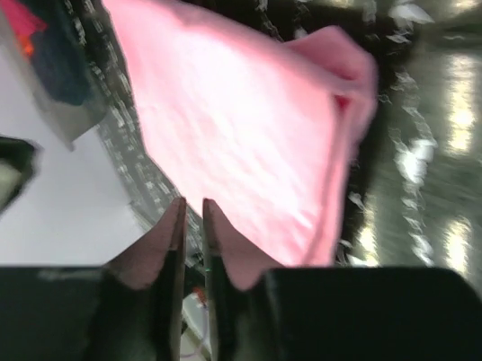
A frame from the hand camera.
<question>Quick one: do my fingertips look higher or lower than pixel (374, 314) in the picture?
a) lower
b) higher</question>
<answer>b</answer>
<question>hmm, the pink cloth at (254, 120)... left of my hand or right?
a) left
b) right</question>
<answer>b</answer>
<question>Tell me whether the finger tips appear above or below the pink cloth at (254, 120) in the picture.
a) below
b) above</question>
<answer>a</answer>
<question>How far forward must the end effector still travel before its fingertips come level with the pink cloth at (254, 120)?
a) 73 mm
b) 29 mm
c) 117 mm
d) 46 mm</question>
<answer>a</answer>
